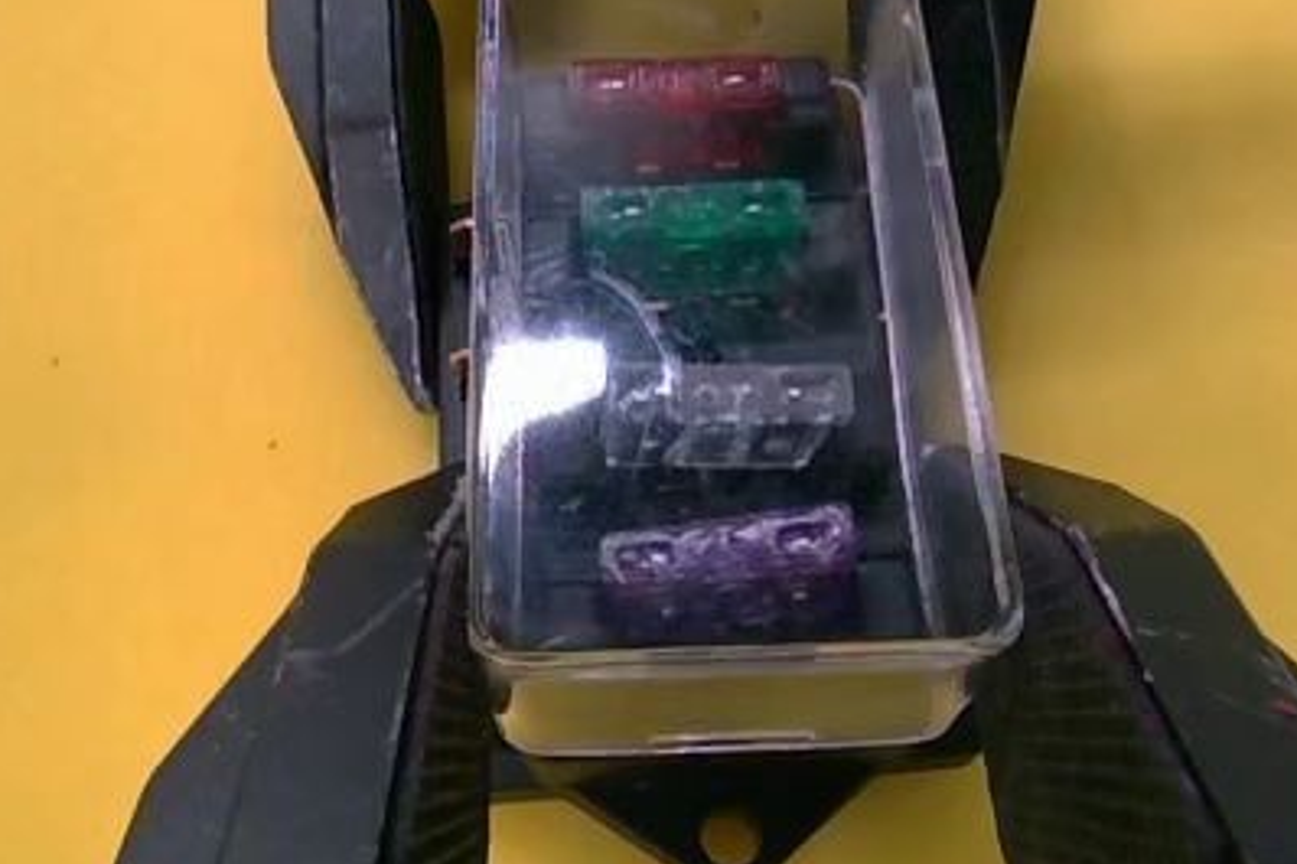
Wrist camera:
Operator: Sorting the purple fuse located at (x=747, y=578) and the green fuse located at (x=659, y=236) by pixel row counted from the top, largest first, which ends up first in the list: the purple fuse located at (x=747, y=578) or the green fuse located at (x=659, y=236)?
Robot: the purple fuse
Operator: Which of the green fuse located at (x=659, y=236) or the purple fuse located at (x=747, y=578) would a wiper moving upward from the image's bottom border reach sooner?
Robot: the purple fuse
